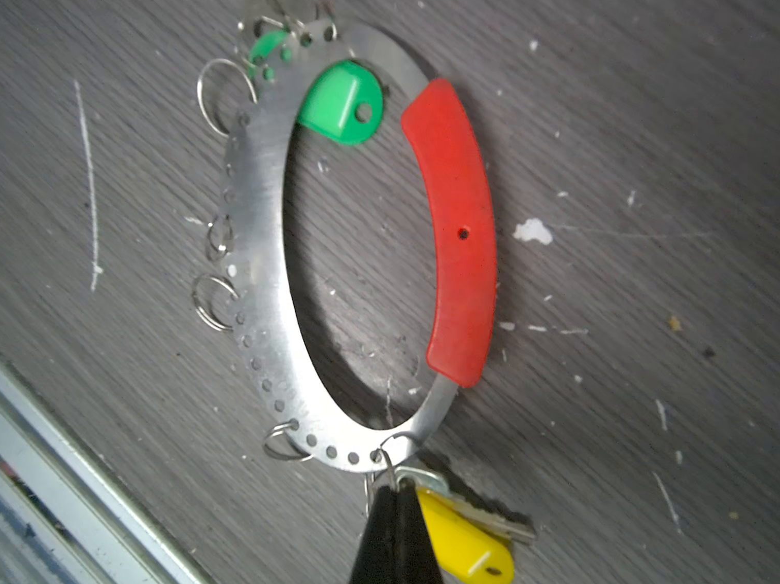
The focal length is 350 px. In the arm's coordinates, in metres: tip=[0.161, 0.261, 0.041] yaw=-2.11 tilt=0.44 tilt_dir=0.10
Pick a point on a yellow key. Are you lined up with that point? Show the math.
Yellow key: pixel (474, 557)
Where the gripper would land: (413, 449)
Offset right in the picture ≈ 0.023 m
Offset up in the picture ≈ -0.032 m
Picture right, in the arm's axes = (cos(yaw), sin(yaw)) = (cos(-2.11), sin(-2.11)) = (-0.513, -0.858)
Picture up, in the arm's axes = (-sin(yaw), cos(yaw)) = (0.858, -0.513)
Move = offset right × picture right + offset up × picture up = 0.023 × (-0.513, -0.858) + (-0.032) × (0.858, -0.513) = (-0.039, -0.003) m
New position = tip + move = (0.161, 0.261) + (-0.039, -0.003) = (0.122, 0.258) m
Length of the move = √((-0.039)² + (-0.003)²) = 0.039 m
Lined up (within 0.02 m)? 0.039 ≥ 0.02, so no
